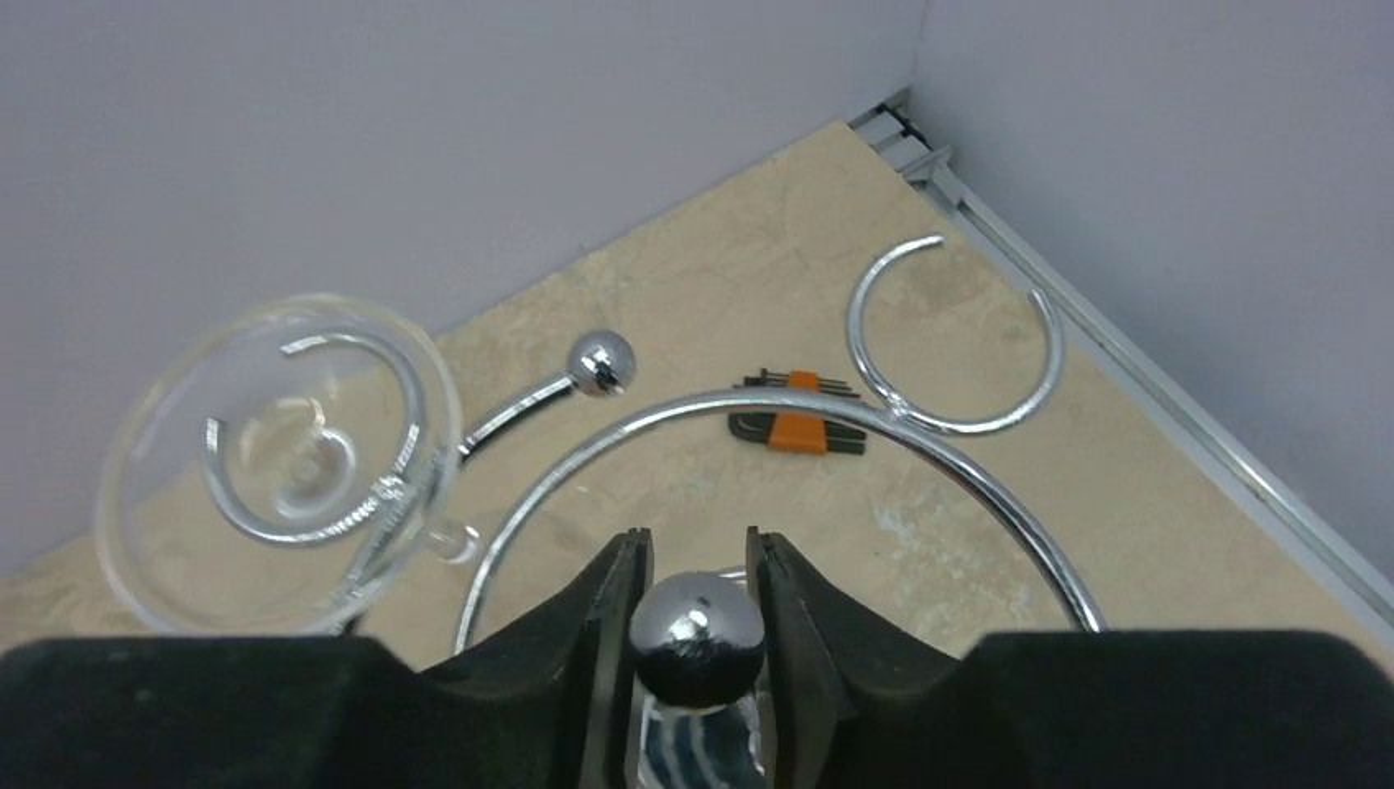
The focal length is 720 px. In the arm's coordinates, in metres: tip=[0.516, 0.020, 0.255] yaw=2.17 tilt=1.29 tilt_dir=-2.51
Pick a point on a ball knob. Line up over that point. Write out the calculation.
Ball knob: pixel (694, 625)
Where the gripper would land: (762, 668)
Gap right in the picture: about 0.005 m, after correcting for the viewing angle (in raw pixels, the point is left of the landing spot)
Gap up in the picture: about -0.026 m, after correcting for the viewing angle (in raw pixels, the point is above the landing spot)
Picture right, in the arm's axes = (cos(yaw), sin(yaw)) = (cos(2.17), sin(2.17)) = (-0.564, 0.826)
Picture up, in the arm's axes = (-sin(yaw), cos(yaw)) = (-0.826, -0.564)
Move = gap right * picture right + gap up * picture up = 0.005 * (-0.564, 0.826) + (-0.026) * (-0.826, -0.564) = (0.019, 0.019) m
Target = tip + move = (0.516, 0.020) + (0.019, 0.019) = (0.535, 0.039) m
Length of the move = sqrt(0.019^2 + 0.019^2) = 0.027 m
Lined up before moving (within 0.02 m)? 0.027 >= 0.02, so no
